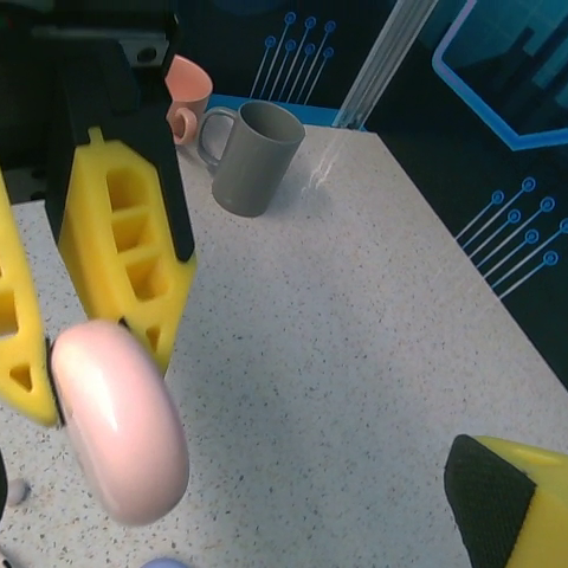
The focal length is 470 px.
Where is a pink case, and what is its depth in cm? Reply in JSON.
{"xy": [123, 420], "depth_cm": 9.1}
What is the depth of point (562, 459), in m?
0.077
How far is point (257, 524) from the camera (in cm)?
35.6
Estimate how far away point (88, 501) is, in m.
0.332
